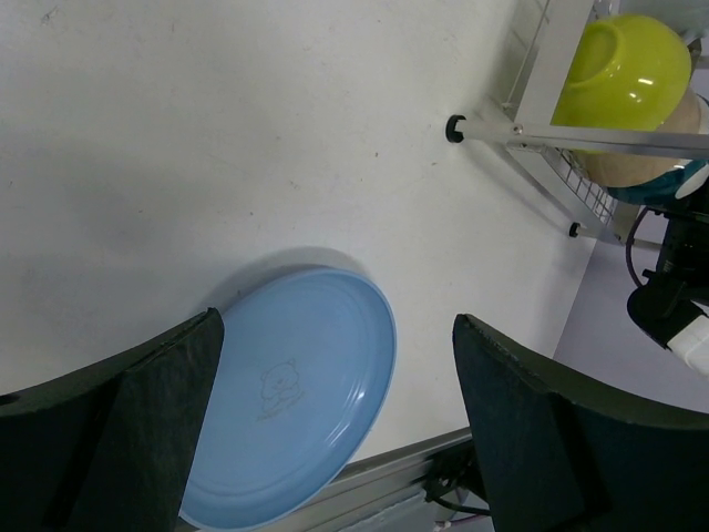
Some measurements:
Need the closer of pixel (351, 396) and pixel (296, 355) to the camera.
pixel (296, 355)

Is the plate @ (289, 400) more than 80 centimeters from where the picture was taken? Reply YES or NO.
NO

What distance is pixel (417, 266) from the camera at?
40.3 centimeters

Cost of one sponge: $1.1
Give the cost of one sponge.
$1.1

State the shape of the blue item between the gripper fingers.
Oval as seen here

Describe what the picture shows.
A gripper with two dark fingers is over a white table, with a blue dish near its fingers and a rack of dishware off to the upper right.

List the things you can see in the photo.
A blue plate, a white table, a metal rack holding a yellow-green bowl and other dishes, and two dark gripper fingers.

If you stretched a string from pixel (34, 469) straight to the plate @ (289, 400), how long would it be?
27.8 centimeters

